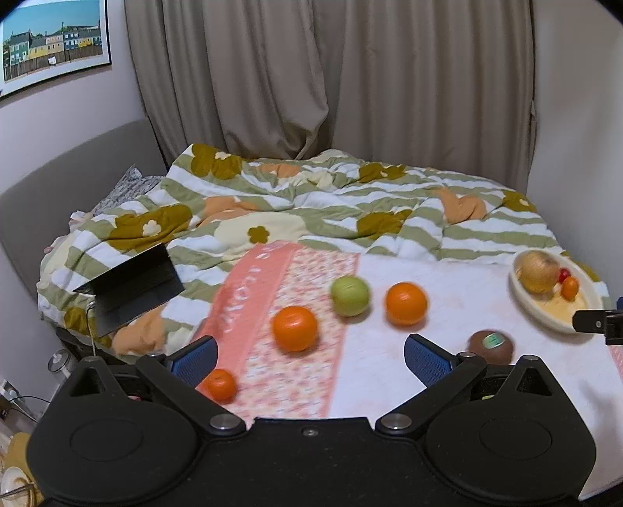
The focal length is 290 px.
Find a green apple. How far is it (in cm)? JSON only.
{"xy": [349, 296], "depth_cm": 36.2}
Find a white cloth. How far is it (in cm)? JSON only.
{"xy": [389, 374], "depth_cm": 31.2}
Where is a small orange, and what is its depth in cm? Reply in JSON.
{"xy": [219, 385], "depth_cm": 28.7}
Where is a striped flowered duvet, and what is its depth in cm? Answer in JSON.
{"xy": [350, 218], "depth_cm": 92.2}
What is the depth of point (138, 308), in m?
0.70
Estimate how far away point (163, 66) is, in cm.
115.8
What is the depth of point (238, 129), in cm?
134.9
